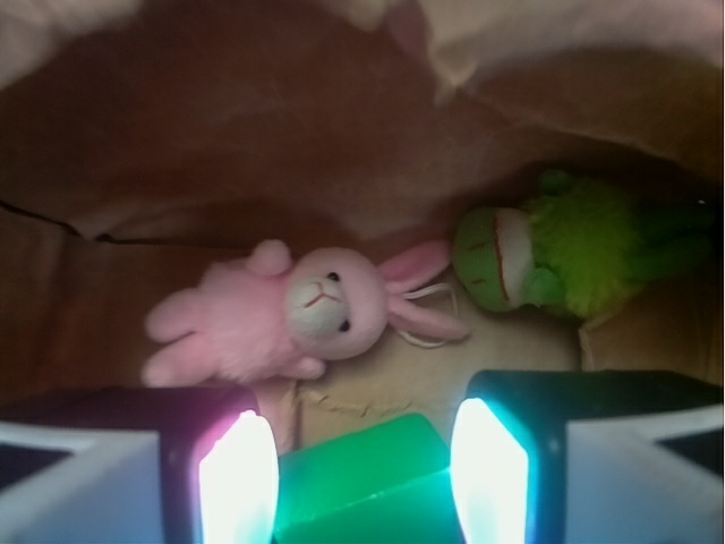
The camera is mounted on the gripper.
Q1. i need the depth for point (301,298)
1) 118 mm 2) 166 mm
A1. 1

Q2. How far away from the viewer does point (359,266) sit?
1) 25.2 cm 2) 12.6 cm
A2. 2

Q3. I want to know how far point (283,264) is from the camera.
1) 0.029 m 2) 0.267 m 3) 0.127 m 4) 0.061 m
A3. 3

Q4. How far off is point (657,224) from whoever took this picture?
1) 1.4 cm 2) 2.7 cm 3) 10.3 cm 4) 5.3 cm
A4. 3

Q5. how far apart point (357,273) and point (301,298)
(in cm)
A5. 2.1 cm

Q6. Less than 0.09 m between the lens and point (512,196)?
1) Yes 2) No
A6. 2

